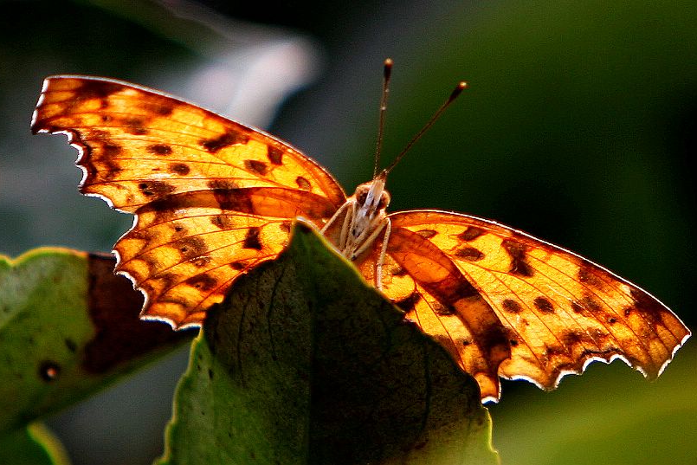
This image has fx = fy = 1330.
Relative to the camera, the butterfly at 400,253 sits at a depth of ninety-eight millimetres.
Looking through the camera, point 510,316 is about ninety-seven millimetres away.
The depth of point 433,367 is seventy-three millimetres.
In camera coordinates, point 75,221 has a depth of one hundred twenty-one millimetres.
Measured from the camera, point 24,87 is one hundred twenty-three millimetres away.
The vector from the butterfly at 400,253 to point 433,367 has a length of twenty-six millimetres.
